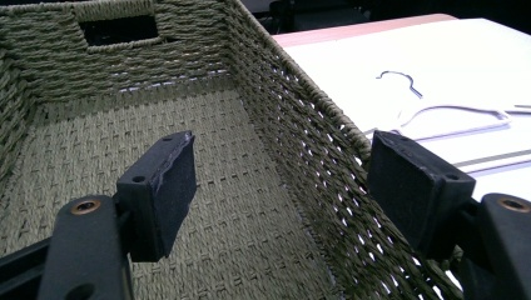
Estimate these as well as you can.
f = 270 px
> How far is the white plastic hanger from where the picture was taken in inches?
14.3 inches
